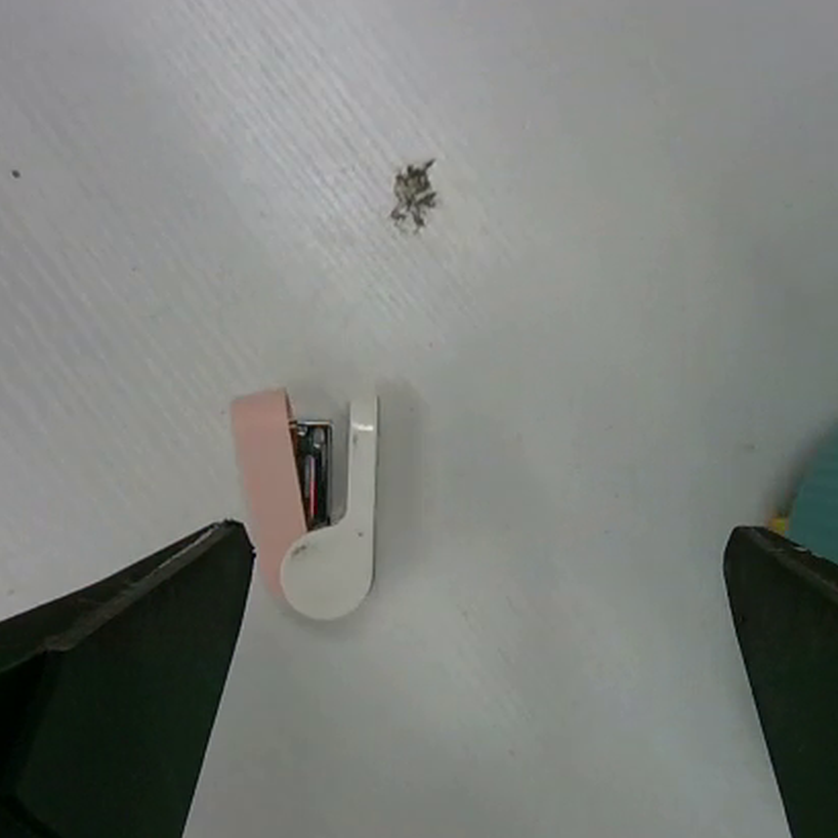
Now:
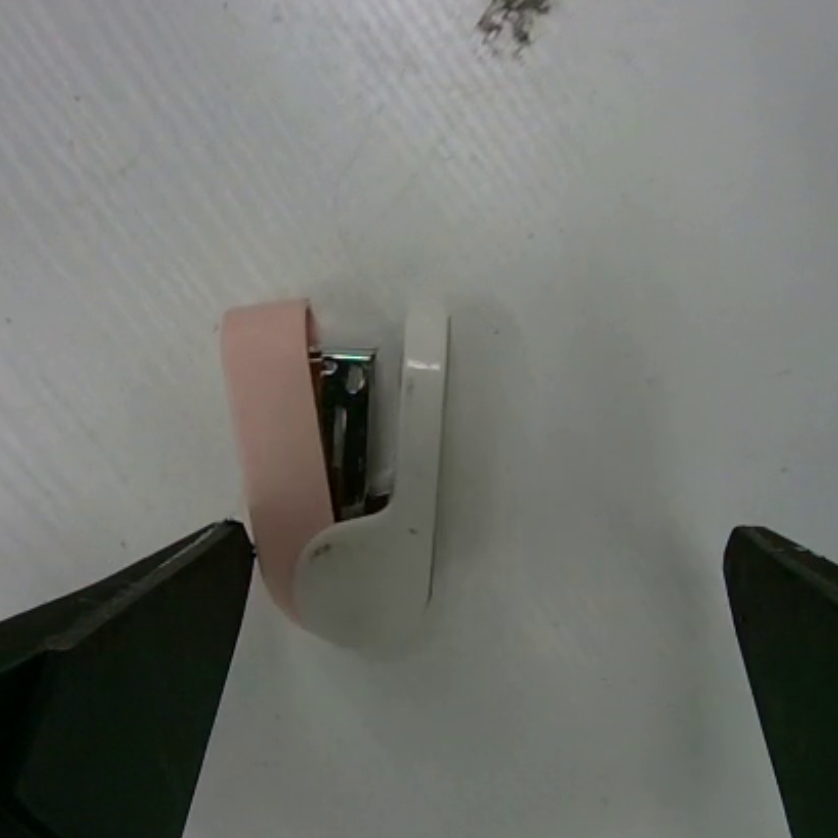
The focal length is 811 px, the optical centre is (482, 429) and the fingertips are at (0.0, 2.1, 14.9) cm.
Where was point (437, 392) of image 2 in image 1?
[372, 444]
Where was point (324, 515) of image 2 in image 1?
[301, 528]
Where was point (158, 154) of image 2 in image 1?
[184, 301]
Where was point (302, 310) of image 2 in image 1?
[282, 395]
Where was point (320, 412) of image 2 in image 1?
[297, 459]
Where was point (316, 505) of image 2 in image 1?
[295, 521]
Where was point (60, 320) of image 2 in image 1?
[116, 411]
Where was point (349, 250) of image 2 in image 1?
[311, 358]
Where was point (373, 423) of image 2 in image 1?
[331, 469]
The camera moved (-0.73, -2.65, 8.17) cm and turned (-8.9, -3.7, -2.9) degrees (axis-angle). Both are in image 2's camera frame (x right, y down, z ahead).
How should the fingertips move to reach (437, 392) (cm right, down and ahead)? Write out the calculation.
In image 1: (372, 444)
Lens distortion: small
Corrected for the turn = (372, 444) rotated by (8.9, 3.7, 2.9) degrees = (427, 313)
Parallax in y = 313 - 392 = -79 px
Pixels from centre = 313 - 429 = -116 px
Depth = (focal length × move down - pixels from centre × move ahead) / parallax = (811 × (-2.65) - (-116) × 8.17) / (-79) = (-2149.15 - (-947.72)) / (-79) = -1201.43 / (-79) = 15.2 cm
Right of the camera = (x - centre x) × depth / focal length = (437 - 482) × 15.2 / 811 = -0.8 cm
Down from the camera = (y - centre y) × depth / focal length = (392 - 429) × 15.2 / 811 = -0.7 cm
From the fingertips = (right, down, depth) - fingertips = (-0.8, -0.7, 15.2) - (0.0, 2.1, 14.9) = (-0.8, -2.8, 0.3) cm
Is that point where the fingertips would close? no
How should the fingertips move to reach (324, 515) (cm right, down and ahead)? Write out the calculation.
In image 1: (301, 528)
Lens distortion: small
Corrected for the turn = (301, 528) rotated by (8.9, 3.7, 2.9) degrees = (355, 393)
Parallax in y = 393 - 515 = -122 px
Pixels from centre = 393 - 429 = -36 px
Depth = (focal length × move down - pixels from centre × move ahead) / parallax = (811 × (-2.65) - (-36) × 8.17) / (-122) = (-2149.15 - (-294.12)) / (-122) = -1855.03 / (-122) = 15.2 cm
Right of the camera = (x - centre x) × depth / focal length = (324 - 482) × 15.2 / 811 = -3.0 cm
Down from the camera = (y - centre y) × depth / focal length = (515 - 429) × 15.2 / 811 = 1.6 cm
From the fingertips = (right, down, depth) - fingertips = (-3.0, 1.6, 15.2) - (0.0, 2.1, 14.9) = (-3.0, -0.5, 0.3) cm
Is that point where the fingertips would close? maybe
